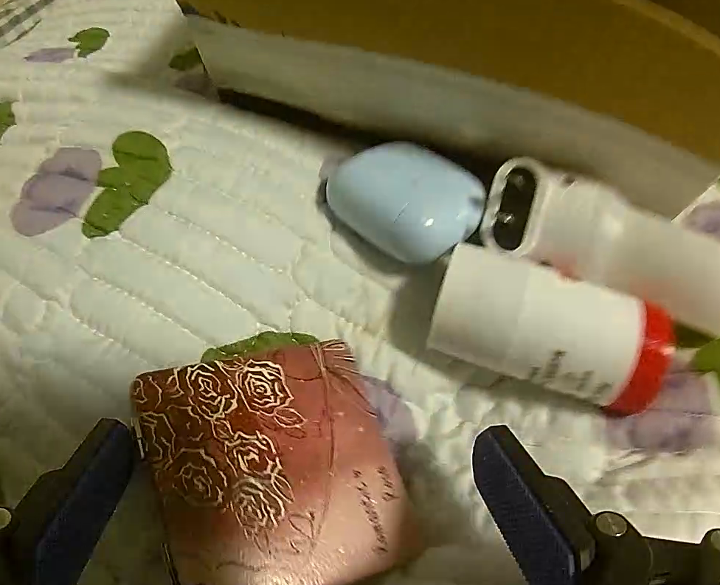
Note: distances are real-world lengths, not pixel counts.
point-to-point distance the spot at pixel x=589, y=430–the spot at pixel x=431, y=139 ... 11.5 cm
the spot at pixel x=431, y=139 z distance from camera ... 16.2 cm
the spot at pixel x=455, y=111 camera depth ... 14.6 cm
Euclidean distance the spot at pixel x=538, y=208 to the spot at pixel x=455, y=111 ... 4.3 cm
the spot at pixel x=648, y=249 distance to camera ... 12.8 cm
